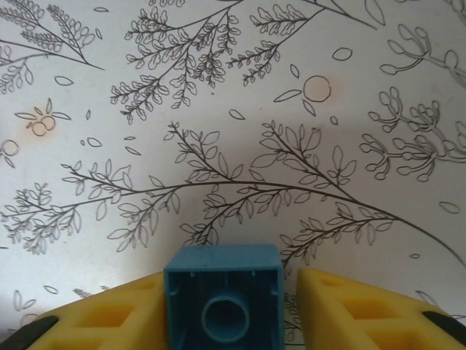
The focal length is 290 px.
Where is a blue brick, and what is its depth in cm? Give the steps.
Position in the image: (223, 289)
Edge pixels: (166, 297), (283, 297)
Apparent size = 283 - 166 = 117 px
Actual size ≈ 3.1 cm
Distance = focal length × actual size / apparent size = 290 × 3.1 / 117 = 7.7 cm
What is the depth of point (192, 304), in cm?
8.2
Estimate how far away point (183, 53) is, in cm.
9.5
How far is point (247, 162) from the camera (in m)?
0.10
